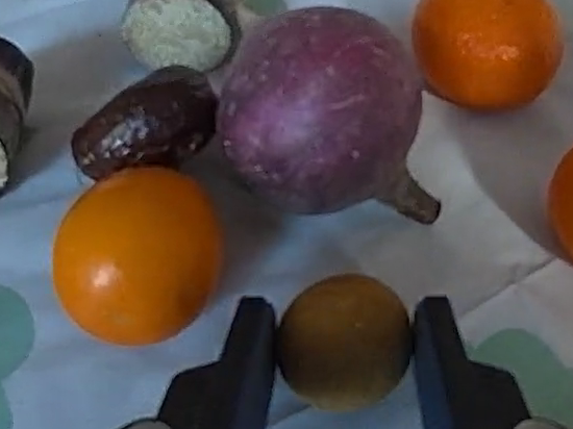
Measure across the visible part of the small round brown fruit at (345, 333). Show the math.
Physical size ≈ 2.6 cm
Endpoints: (345, 274), (345, 411)
Apparent size = 411 - 274 = 137 px
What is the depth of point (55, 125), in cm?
17.8
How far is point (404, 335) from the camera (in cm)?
11.4
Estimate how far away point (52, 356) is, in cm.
12.7
